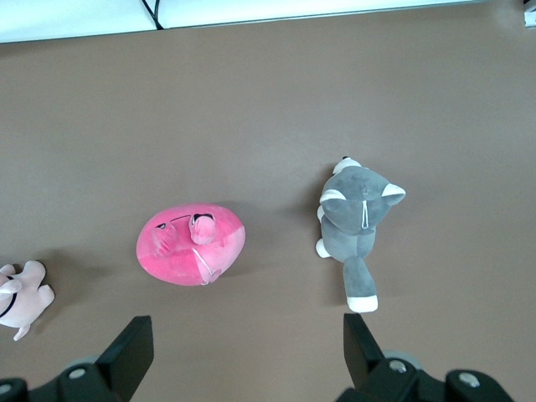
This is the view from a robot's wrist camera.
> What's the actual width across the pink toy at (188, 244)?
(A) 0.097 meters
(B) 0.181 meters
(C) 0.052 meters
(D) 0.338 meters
B
